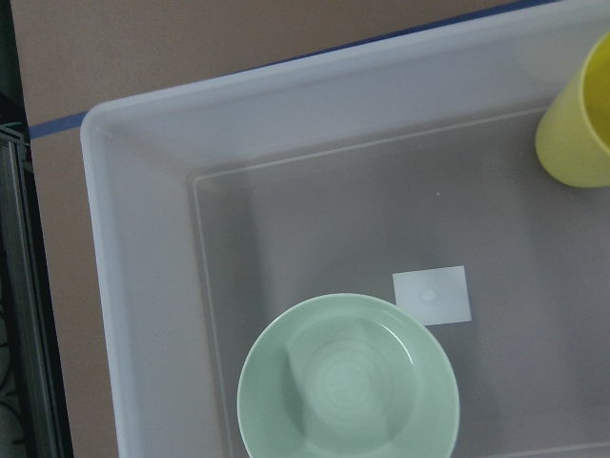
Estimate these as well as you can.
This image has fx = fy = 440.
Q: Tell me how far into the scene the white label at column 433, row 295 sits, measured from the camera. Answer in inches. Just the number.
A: 11.0
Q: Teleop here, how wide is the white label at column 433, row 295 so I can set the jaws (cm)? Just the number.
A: 4.4
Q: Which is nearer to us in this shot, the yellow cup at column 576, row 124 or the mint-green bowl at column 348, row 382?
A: yellow cup
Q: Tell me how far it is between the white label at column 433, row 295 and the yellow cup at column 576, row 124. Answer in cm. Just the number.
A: 12.4
